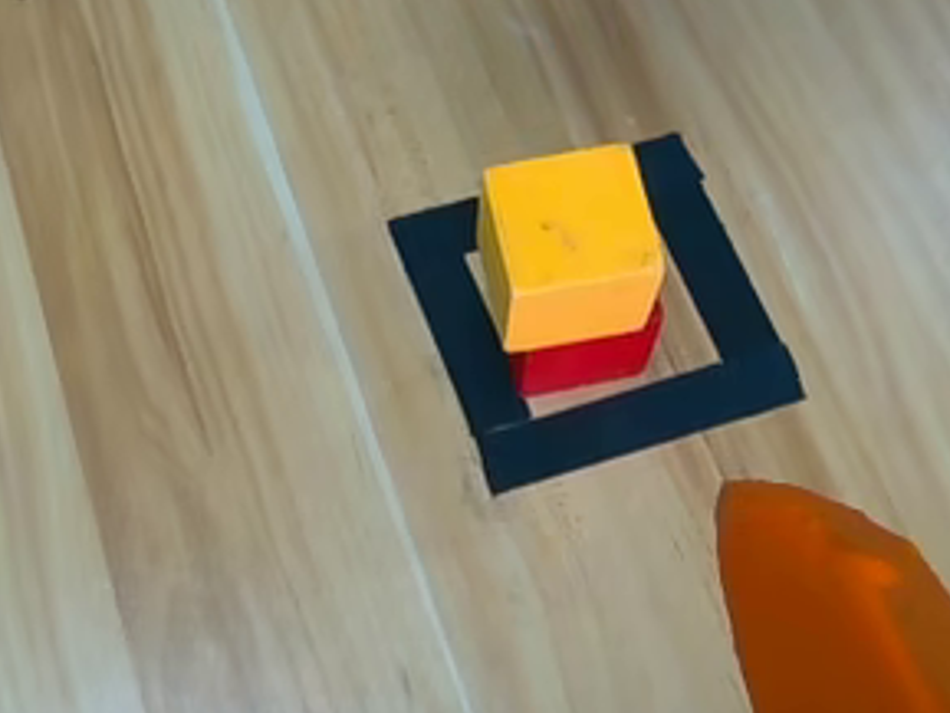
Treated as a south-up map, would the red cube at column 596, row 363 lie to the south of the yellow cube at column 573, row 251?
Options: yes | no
no
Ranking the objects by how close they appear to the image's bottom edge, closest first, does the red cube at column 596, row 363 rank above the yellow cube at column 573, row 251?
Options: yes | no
yes
